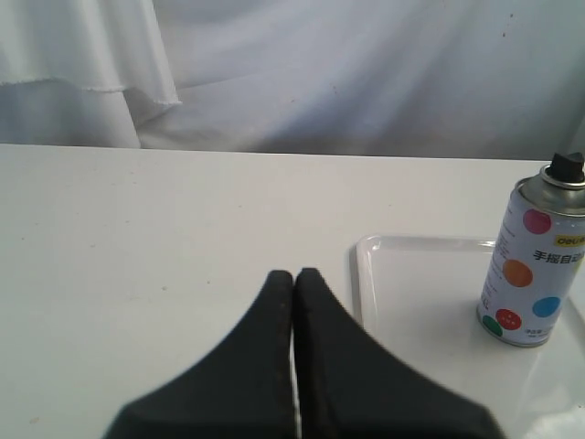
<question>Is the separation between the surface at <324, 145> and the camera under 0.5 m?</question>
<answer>No.</answer>
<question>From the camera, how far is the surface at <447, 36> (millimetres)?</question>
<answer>I'd say 745 mm.</answer>
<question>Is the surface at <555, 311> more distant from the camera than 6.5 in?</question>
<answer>Yes.</answer>
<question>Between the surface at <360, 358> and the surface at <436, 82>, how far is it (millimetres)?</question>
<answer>~790 mm</answer>
